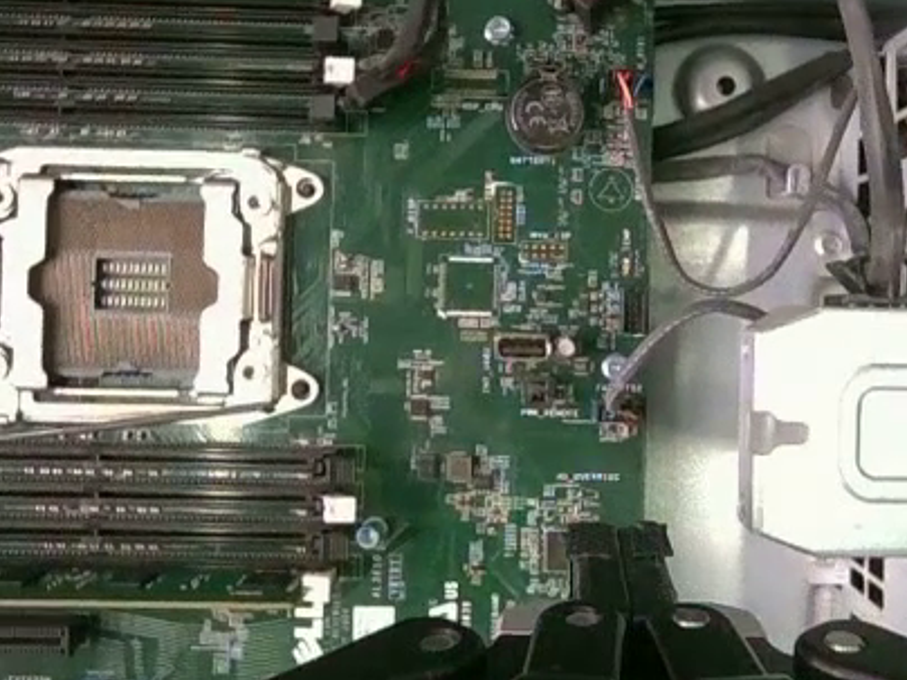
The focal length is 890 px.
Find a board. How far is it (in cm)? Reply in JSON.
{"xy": [454, 241], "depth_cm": 25.2}
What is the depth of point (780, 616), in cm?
26.3
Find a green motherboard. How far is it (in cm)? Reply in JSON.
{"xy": [68, 577], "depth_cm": 24.1}
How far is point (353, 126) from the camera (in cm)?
25.1
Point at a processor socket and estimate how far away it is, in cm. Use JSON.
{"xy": [124, 297], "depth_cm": 24.5}
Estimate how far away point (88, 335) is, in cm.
24.4
